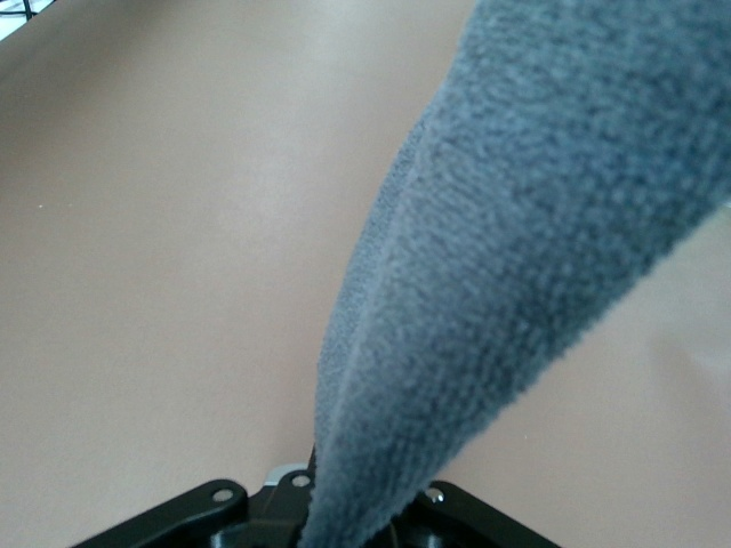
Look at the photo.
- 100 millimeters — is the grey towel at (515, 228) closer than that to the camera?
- Yes
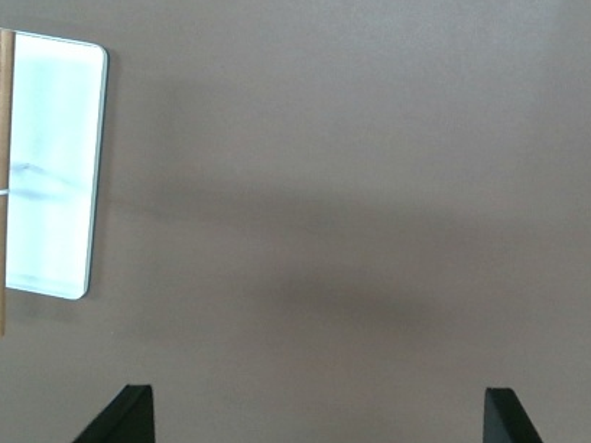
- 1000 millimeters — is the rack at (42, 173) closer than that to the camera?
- Yes
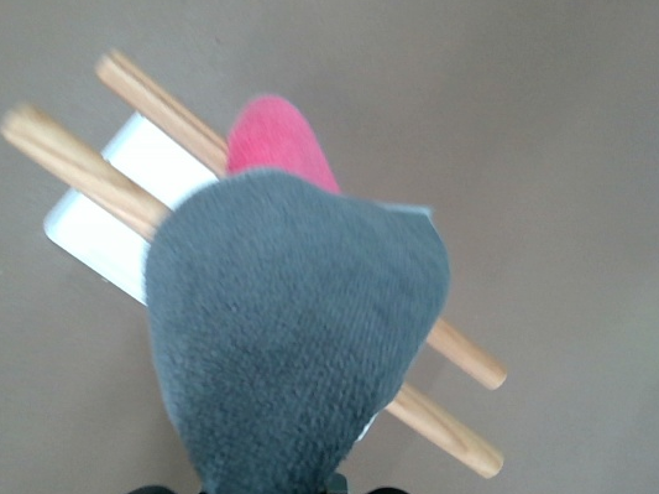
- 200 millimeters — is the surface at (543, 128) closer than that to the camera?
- No
